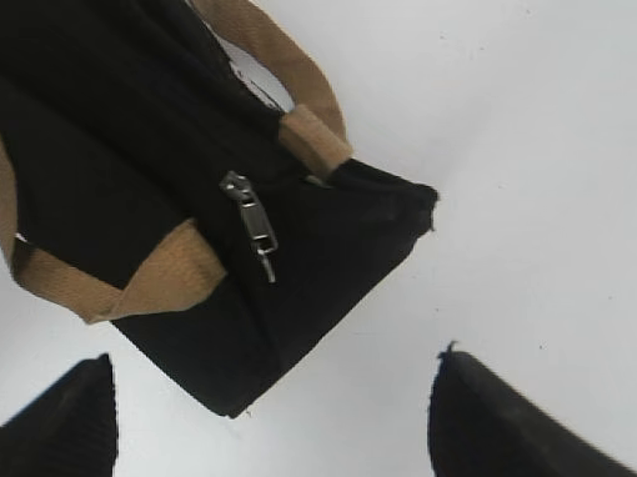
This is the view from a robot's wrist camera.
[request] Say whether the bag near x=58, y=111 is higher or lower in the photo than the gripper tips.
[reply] higher
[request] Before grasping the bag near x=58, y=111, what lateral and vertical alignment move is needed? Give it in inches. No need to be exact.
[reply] left 3 / up 1
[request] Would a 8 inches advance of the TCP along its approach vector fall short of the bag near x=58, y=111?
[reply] no
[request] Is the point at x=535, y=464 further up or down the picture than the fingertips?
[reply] down
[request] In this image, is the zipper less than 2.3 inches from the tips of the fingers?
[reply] no
